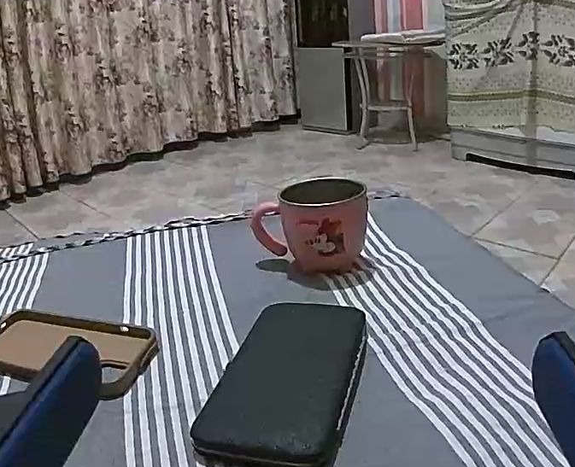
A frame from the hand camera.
### Give me the difference in range between the surface at (x=427, y=238) and the brown phone case at (x=27, y=343), the first being farther. A rough figure will do. Write numbers in words.
five inches

### Please compare the surface at (x=40, y=97) and the pink mug at (x=318, y=226) and say which is nearer to the camera.
the pink mug at (x=318, y=226)

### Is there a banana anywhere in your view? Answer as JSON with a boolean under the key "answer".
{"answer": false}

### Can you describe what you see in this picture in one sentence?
A pink mug with a cartoon mouse on it, a black case and a brown phone case rest on a grey cloth with white stripes, in a tiled room with floral curtains behind.

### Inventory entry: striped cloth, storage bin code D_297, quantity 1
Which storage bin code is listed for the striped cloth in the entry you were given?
The storage bin code listed is D_297.

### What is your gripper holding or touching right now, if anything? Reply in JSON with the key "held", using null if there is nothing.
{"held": null}

